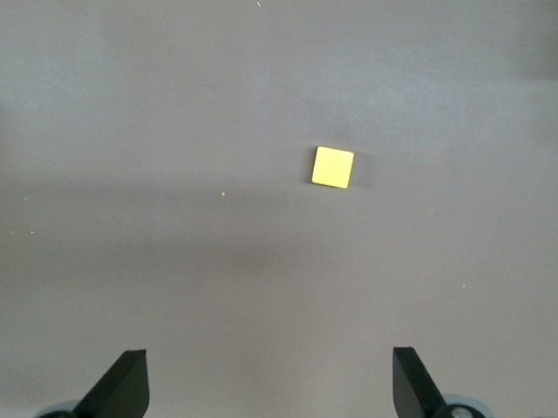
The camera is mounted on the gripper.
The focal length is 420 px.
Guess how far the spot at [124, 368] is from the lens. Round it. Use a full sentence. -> The depth of the spot at [124, 368] is 0.15 m.
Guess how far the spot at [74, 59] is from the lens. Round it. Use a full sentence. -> The depth of the spot at [74, 59] is 0.62 m.
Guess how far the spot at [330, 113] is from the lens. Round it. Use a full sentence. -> The depth of the spot at [330, 113] is 0.60 m.
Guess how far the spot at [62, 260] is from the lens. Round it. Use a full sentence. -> The depth of the spot at [62, 260] is 0.68 m.
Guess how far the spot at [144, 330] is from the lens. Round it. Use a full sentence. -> The depth of the spot at [144, 330] is 0.69 m.
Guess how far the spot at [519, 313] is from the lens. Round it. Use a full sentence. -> The depth of the spot at [519, 313] is 0.62 m.
